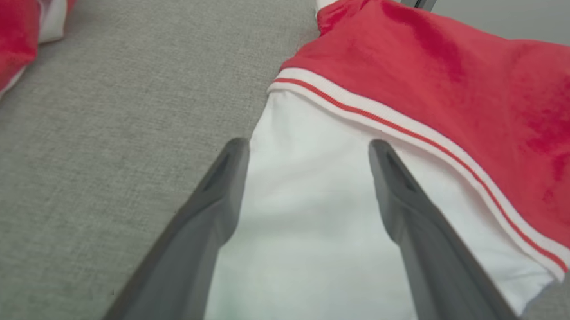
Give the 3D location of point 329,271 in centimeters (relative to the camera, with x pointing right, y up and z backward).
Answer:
(1.7, -4.2, -12.4)

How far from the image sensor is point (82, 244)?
0.397ft

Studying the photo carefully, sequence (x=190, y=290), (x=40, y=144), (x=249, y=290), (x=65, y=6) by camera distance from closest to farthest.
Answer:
1. (x=190, y=290)
2. (x=249, y=290)
3. (x=40, y=144)
4. (x=65, y=6)

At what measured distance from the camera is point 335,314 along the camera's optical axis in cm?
11.3

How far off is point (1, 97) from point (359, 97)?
6.86 inches

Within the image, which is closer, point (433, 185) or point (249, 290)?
point (249, 290)

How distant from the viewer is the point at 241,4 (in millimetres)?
248

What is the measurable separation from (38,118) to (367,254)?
0.517 ft

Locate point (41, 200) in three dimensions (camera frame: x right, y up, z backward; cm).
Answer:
(-9.2, -1.5, -12.9)

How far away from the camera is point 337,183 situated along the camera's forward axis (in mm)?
142

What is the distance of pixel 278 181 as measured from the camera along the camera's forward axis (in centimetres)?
14.2

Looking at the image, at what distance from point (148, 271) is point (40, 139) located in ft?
0.38

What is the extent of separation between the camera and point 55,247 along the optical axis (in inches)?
4.71

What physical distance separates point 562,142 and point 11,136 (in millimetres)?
282

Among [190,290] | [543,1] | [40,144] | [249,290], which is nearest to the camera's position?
[190,290]

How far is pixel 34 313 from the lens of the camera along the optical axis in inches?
4.25

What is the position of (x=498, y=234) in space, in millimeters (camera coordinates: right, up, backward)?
(97, -34, -137)

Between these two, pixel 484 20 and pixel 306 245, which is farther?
pixel 484 20

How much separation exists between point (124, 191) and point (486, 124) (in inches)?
6.98

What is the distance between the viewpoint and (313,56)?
0.19 meters

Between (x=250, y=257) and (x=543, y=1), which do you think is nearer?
(x=250, y=257)

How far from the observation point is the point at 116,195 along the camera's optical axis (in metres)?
0.13

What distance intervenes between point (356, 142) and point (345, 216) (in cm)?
4.0
